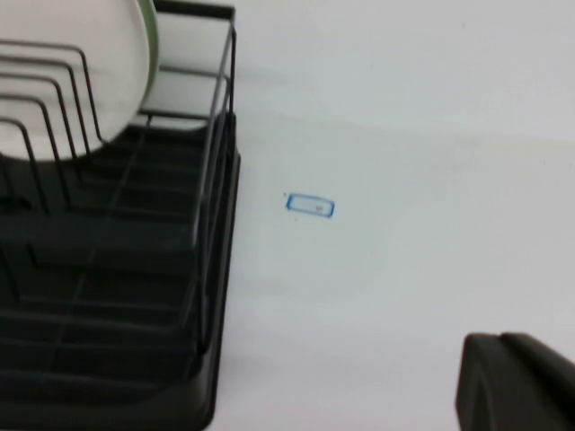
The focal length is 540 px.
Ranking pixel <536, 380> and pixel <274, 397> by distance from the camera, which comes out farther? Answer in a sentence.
Between pixel <536, 380> and pixel <274, 397>, the one lying at greater depth is pixel <274, 397>.
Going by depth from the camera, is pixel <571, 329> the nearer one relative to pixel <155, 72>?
yes
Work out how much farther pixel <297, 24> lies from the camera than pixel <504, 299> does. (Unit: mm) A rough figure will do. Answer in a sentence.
The depth gap between pixel <504, 299> and the farther pixel <297, 24> is 147 mm.
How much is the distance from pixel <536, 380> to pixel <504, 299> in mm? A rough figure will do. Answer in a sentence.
The 3D distance between pixel <536, 380> and pixel <504, 299> comes to 301 mm.
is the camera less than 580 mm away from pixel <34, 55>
yes
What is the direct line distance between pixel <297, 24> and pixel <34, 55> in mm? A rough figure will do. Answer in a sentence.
The Euclidean distance from pixel <297, 24> to pixel <34, 55> measures 236 mm.
